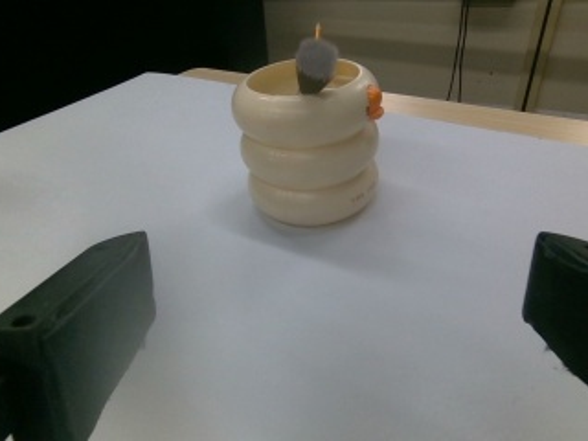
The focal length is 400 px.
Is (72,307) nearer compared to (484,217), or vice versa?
(72,307)

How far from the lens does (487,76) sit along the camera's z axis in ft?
4.49

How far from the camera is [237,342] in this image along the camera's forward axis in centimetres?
22.3

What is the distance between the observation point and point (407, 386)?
192 millimetres

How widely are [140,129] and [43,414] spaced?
467 mm

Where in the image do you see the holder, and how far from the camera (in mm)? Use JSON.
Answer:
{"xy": [309, 144], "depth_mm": 252}

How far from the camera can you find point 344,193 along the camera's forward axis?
11.01 inches

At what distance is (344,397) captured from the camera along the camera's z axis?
0.628ft

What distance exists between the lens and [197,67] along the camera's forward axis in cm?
116.7

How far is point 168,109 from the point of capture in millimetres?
523

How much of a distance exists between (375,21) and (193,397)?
1.54 metres

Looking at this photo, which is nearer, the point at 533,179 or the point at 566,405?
the point at 566,405

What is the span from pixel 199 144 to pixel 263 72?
161 millimetres

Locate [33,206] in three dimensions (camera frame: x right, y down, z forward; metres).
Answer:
(-0.237, -0.012, 0.366)

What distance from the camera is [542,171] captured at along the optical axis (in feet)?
1.06

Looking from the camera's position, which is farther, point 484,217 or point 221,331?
point 484,217

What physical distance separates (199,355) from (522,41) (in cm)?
146.6

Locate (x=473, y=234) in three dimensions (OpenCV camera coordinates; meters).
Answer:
(0.124, 0.010, 0.273)
